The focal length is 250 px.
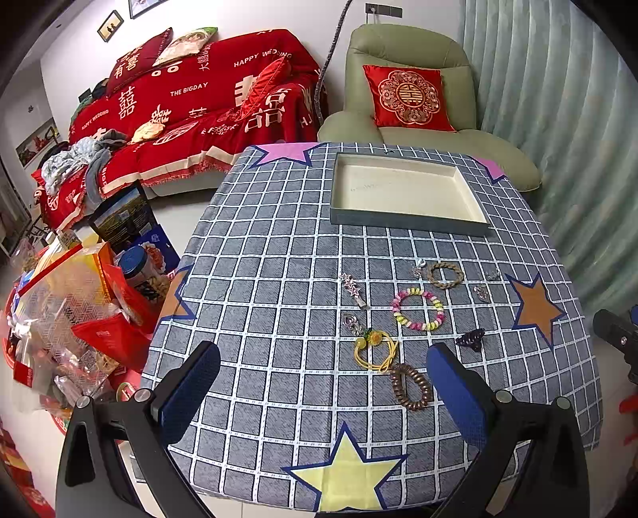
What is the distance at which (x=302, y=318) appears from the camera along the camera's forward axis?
0.309 metres

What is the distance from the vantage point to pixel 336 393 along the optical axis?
25.1 centimetres

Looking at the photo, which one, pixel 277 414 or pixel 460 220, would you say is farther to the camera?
pixel 460 220

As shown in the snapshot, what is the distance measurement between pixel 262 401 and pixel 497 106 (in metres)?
1.618

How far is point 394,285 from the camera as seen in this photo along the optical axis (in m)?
0.332

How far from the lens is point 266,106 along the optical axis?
2.700ft

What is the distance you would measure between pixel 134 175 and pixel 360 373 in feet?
5.028

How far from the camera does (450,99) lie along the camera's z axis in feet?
3.065

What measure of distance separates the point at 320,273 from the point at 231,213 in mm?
224

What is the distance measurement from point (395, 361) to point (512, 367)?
0.177 metres

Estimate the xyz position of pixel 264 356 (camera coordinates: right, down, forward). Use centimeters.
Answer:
(-6.9, 10.1, 28.0)

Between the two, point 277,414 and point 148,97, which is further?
point 148,97

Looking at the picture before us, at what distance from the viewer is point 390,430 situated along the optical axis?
8.71 inches

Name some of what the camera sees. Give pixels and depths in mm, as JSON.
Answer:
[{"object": "shallow cream-lined tray", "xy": [407, 187], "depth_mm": 466}, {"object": "black clip", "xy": [471, 339], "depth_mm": 272}]

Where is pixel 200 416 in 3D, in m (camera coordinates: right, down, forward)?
(-0.144, 0.171, 0.232)

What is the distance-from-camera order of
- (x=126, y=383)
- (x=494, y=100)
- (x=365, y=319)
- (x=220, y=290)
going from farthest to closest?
(x=494, y=100)
(x=126, y=383)
(x=220, y=290)
(x=365, y=319)

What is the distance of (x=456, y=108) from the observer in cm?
96.0

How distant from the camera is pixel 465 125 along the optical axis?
3.321 feet
